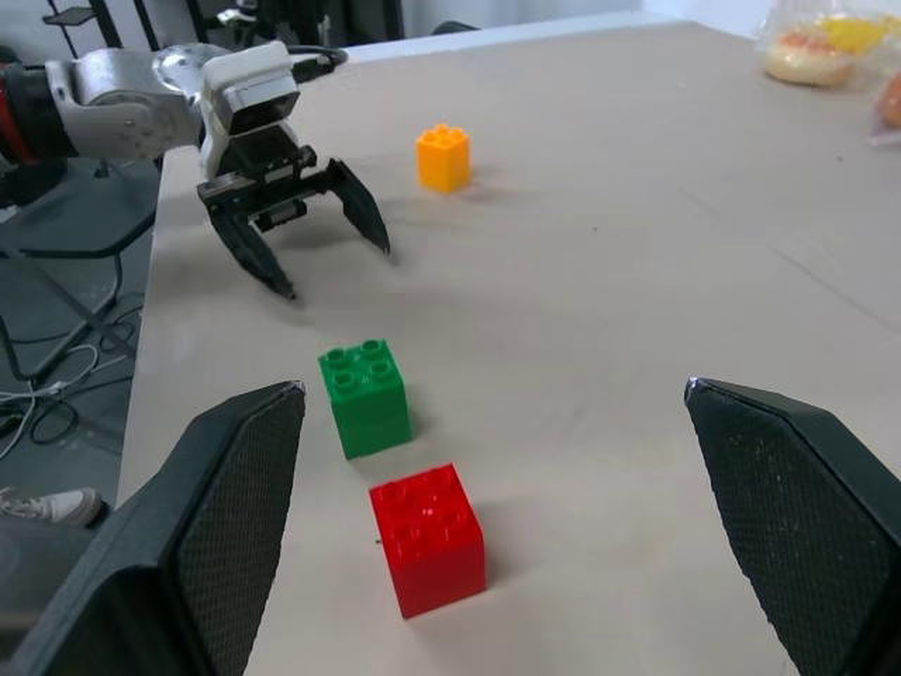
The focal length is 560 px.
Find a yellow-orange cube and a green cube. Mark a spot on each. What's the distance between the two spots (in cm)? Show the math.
Yellow-orange cube: pixel (442, 147), depth ~ 41.5 cm
Green cube: pixel (363, 383), depth ~ 22.2 cm
Difference in the image plane ~ 16.4 cm
Depth difference = 41.5 - 22.2 = 19.3 cm
Straight-line distance = sqrt(difference in the image plane**2 + depth difference**2) = sqrt(16.4**2 + 19.3**2) = 25.3 cm
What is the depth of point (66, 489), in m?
1.12
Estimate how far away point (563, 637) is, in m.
0.18
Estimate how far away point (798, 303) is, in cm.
30.0
